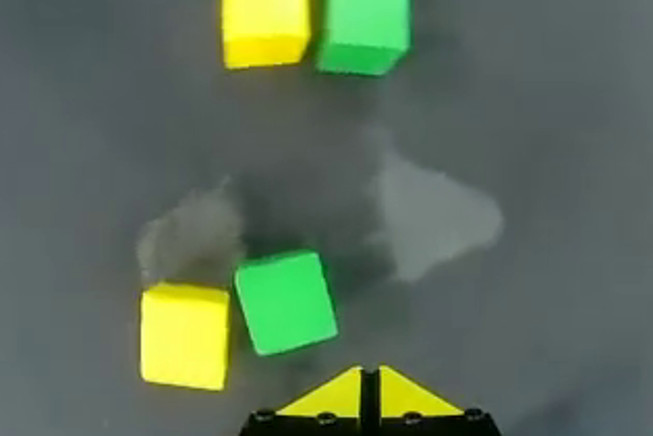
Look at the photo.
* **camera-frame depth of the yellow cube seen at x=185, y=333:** 13.3 centimeters
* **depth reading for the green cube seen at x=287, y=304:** 14.0 centimeters
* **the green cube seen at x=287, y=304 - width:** 3.0 centimeters
